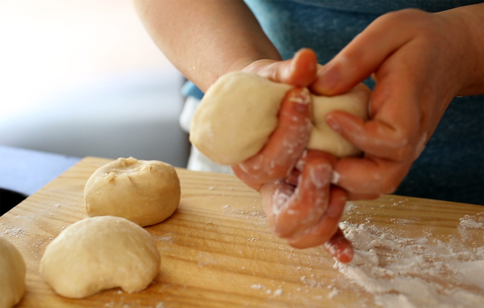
How much is the distance from the raw dough at [256, 118] to the spot at pixel [114, 186], in meters?
0.25 m
Of the raw dough at [256, 118] and the spot at pixel [245, 236], which one is farther from the camera?
the spot at pixel [245, 236]
Any idea how far the spot at pixel [245, 236] is from the spot at pixel [152, 213], in meters?
0.11 m
How far does the spot at pixel [152, 213] lie from the point of view of this shot, in meters?
0.76 m
Let me know the depth of the spot at pixel [114, 186]. Report lengths in meters.
0.76 m
